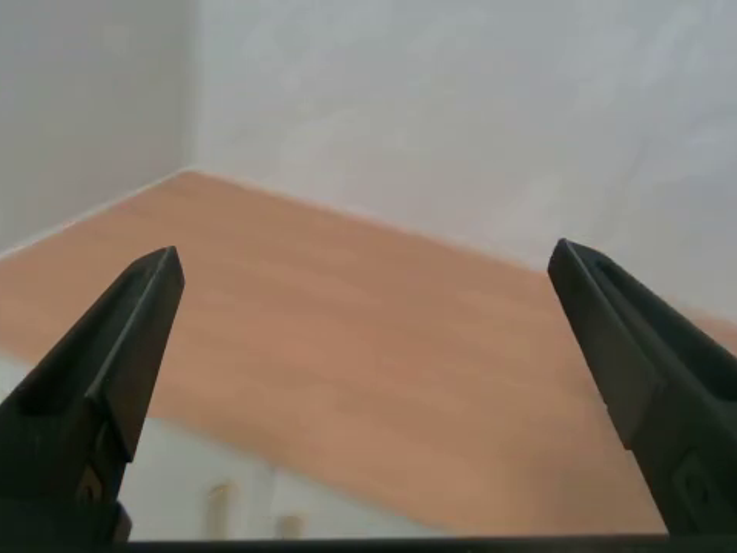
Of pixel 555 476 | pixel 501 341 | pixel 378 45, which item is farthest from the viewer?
pixel 378 45

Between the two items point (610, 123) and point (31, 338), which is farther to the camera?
point (610, 123)

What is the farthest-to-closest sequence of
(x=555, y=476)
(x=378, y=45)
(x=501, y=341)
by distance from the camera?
(x=378, y=45) → (x=501, y=341) → (x=555, y=476)

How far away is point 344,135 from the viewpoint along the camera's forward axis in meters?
0.902

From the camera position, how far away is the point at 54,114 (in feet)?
2.124

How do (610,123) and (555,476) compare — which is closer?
(555,476)

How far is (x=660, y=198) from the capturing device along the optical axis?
32.90 inches

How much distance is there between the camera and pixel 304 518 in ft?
1.520

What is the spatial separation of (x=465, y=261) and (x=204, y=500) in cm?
57.5

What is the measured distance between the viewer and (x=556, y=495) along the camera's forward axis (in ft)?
1.571

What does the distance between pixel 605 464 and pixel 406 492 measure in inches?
8.89

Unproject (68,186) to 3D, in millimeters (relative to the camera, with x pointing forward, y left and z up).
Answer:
(705, 442, 132)

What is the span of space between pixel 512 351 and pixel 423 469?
25.9 cm

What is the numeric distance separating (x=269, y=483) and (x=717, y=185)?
796 millimetres

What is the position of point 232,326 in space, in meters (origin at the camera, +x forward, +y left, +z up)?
(0.593, 0.164, -0.060)

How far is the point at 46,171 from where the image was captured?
2.162 ft

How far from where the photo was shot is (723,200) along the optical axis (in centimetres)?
81.6

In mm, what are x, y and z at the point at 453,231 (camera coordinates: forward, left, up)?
(938, -155, 83)

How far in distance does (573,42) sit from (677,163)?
250 mm

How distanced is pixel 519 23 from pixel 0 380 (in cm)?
82.7

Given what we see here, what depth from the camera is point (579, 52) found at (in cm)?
76.9

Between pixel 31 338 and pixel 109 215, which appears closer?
pixel 31 338

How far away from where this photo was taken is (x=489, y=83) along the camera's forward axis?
81.3 centimetres
